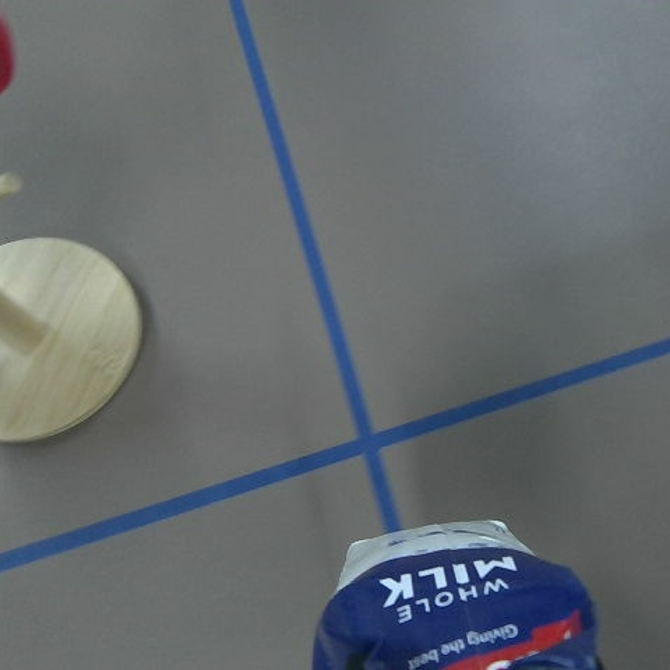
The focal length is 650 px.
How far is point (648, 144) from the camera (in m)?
0.53
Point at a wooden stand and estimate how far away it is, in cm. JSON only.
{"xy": [57, 307], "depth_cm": 41.6}
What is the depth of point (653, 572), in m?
0.42
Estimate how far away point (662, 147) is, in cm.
52.7
